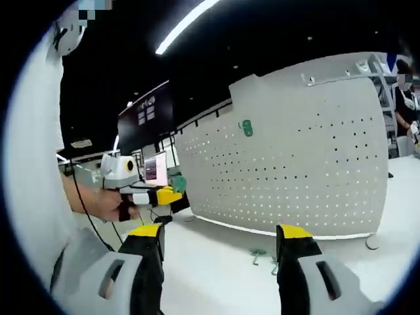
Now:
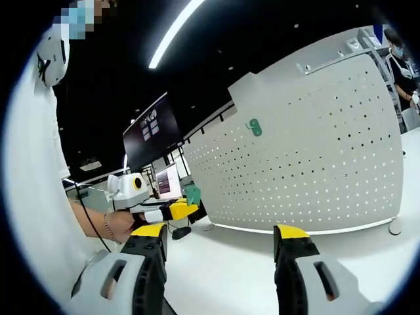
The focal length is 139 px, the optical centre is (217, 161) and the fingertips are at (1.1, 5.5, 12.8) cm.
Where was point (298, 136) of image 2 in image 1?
[287, 142]
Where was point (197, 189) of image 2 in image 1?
[183, 180]
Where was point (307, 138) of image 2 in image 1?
[295, 146]
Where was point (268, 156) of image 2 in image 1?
[256, 157]
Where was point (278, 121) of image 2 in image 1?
[270, 125]
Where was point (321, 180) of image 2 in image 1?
[303, 187]
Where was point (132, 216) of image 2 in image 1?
[121, 197]
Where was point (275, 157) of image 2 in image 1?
[262, 159]
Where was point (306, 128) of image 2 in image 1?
[296, 136]
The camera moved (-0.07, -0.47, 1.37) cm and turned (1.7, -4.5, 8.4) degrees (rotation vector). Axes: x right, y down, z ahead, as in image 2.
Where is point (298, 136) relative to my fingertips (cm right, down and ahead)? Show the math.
Match in image 1: (287, 142)
Lens distortion: too large to triangulate
Depth by eye ≈ 26.0 cm
Right of the camera ≈ 17.2 cm
Down from the camera ≈ -5.2 cm
Offset = (right, down, depth) - fingertips = (17.2, -5.2, 26.0) - (1.1, 5.5, 12.8) = (16.1, -10.7, 13.2) cm
Would closing now pinch that exact spot? no
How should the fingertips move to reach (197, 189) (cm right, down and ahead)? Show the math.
Match in image 1: (183, 180)
Lens distortion: small
Corrected for the turn = (183, 180) rotated by (-1.7, 4.5, -8.4) degrees = (198, 188)
Parallax in x = 198 - 197 = 1 px, too small to triangulate
Depth by eye ≈ 24.0 cm
Right of the camera ≈ -3.6 cm
Down from the camera ≈ 5.0 cm
Offset = (right, down, depth) - fingertips = (-3.6, 5.0, 24.0) - (1.1, 5.5, 12.8) = (-4.7, -0.5, 11.2) cm
Would closing now pinch that exact spot? no
